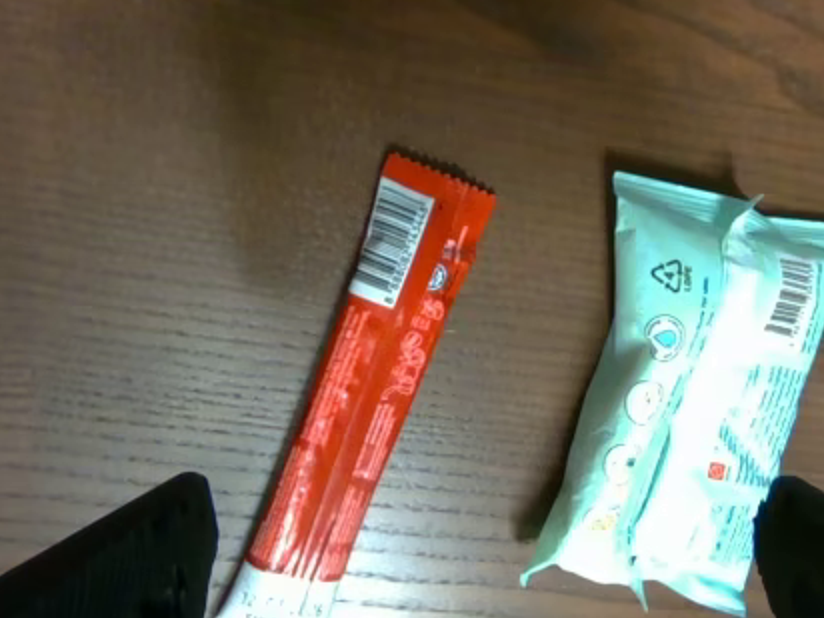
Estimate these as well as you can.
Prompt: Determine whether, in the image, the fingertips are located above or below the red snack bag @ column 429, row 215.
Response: below

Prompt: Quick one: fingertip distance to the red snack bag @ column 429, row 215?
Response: 10.2 cm

